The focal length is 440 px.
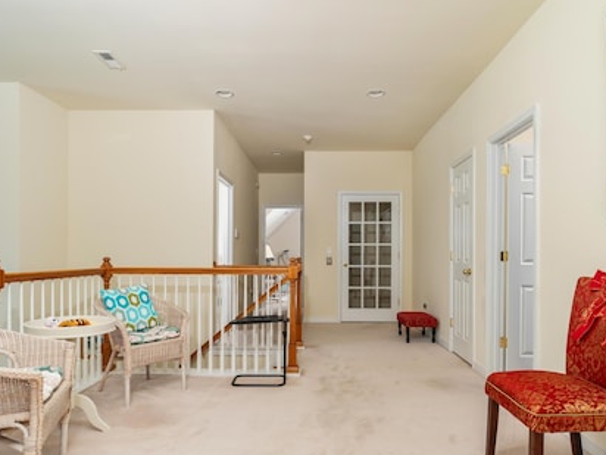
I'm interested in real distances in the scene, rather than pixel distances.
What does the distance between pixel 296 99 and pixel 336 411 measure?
3090 mm

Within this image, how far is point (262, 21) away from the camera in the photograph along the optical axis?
3079 millimetres

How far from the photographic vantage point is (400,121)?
17.6 feet

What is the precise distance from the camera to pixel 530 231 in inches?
148

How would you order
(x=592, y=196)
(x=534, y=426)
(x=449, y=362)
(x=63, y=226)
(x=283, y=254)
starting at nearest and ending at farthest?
(x=534, y=426) → (x=592, y=196) → (x=449, y=362) → (x=63, y=226) → (x=283, y=254)

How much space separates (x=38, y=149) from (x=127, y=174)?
871mm

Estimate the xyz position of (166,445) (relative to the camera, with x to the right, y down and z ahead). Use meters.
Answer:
(-0.78, 1.25, 2.46)

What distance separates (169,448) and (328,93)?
341 centimetres

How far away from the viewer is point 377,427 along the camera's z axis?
8.78 feet

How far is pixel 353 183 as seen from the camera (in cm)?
695

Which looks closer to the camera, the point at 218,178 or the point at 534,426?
the point at 534,426

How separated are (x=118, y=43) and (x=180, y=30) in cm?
57

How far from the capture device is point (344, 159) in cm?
698

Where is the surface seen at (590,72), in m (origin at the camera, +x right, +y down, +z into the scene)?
(1.52, -0.81, 2.31)

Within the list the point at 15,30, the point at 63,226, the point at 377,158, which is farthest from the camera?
the point at 377,158

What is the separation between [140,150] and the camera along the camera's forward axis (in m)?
5.16

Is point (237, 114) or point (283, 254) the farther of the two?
point (283, 254)

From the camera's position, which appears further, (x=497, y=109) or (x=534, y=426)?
(x=497, y=109)

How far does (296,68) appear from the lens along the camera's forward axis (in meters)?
3.83

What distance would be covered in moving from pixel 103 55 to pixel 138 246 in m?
2.18

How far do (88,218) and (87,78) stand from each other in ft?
5.43

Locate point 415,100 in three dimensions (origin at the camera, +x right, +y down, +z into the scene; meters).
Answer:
(1.18, -1.31, 4.62)

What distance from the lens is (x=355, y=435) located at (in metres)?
2.56
